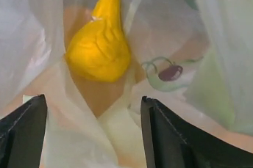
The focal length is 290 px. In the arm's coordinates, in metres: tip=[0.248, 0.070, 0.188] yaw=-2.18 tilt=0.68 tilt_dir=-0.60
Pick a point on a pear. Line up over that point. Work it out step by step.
Pear: pixel (98, 48)
Going straight down, the gripper lands at: (97, 65)
Offset right in the image ≈ 0.001 m
Offset up in the image ≈ 0.016 m
Image right, in the arm's axes = (cos(yaw), sin(yaw)) = (cos(-2.18), sin(-2.18)) = (-0.572, -0.820)
Image up, in the arm's axes = (-sin(yaw), cos(yaw)) = (0.820, -0.572)
Move = offset right × image right + offset up × image up = 0.001 × (-0.572, -0.820) + 0.016 × (0.820, -0.572) = (0.013, -0.010) m
Goal = tip + move = (0.248, 0.070) + (0.013, -0.010) = (0.261, 0.060) m
Distance to move = √(0.013² + (-0.010)²) = 0.016 m
Lined up to begin with (within 0.02 m)? 0.016 < 0.02, so yes
